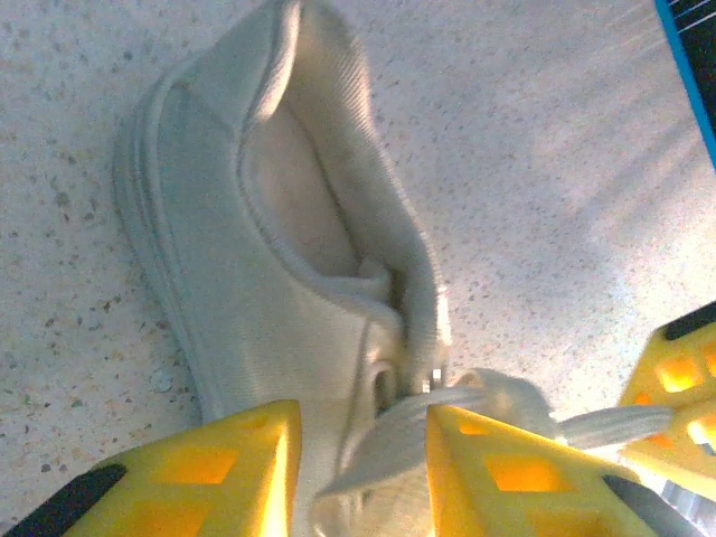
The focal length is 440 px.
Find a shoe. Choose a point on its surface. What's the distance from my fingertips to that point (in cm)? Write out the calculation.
Where the fingertips would meet: pixel (363, 427), depth ≈ 9.3 cm
Shoe: pixel (282, 246), depth ≈ 10.7 cm
Forward = object depth - fingertip depth = 10.7 - 9.3 = 1.4 cm
Right of the fingertips ≈ -2.0 cm
Down from the fingertips ≈ -3.9 cm
Distance = sqrt(forward^2 + right^2 + down^2) = sqrt(1.4^2 + (-2.0)^2 + (-3.9)^2) = 4.6 cm
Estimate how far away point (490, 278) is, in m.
0.266
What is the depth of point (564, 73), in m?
0.360
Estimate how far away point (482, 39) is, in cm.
30.2
